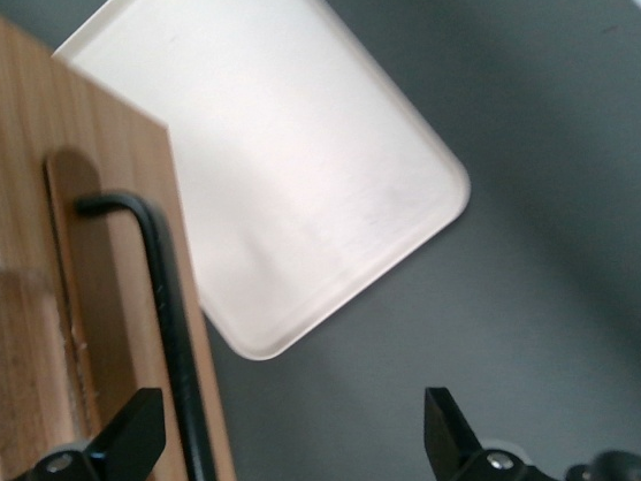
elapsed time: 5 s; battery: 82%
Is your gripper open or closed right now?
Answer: My gripper is open, with a wide gap between its fingers.
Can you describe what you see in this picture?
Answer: A white tray with rounded corners lies on a dark grey surface, beside a wooden panel with a black handle, and two black gripper fingers show at the bottom edge.
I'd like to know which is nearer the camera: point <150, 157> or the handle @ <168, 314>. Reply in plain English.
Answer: the handle @ <168, 314>
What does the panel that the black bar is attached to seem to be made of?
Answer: It seems to be made of wood or a wood-look material.
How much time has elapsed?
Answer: 5 seconds
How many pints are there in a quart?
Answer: Two pints
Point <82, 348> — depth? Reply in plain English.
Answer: Looks like 0.160m.
